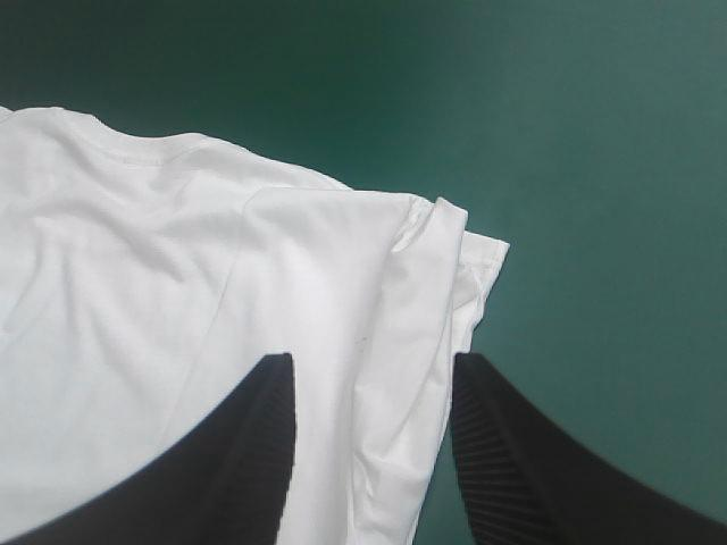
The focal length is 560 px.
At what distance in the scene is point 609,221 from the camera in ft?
1.309

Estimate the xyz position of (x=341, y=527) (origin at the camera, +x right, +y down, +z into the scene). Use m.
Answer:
(-0.011, 0.152, 0.305)

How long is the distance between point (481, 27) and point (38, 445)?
0.477 metres

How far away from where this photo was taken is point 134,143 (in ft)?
1.584

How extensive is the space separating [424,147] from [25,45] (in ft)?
1.386

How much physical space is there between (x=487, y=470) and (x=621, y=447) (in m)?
0.278

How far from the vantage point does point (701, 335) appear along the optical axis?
35.3 centimetres

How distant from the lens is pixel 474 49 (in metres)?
0.499

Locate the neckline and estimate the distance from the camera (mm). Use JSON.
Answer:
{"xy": [149, 147], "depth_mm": 479}

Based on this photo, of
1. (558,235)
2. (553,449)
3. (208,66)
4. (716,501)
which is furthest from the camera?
(208,66)

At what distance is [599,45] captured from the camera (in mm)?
485

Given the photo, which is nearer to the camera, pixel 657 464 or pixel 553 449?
pixel 553 449

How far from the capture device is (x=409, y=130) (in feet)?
1.511

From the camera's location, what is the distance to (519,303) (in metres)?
0.375

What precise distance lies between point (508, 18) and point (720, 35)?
0.176 metres

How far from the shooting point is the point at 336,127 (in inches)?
18.51

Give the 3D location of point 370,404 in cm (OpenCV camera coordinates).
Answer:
(0.5, 9.7, 34.3)
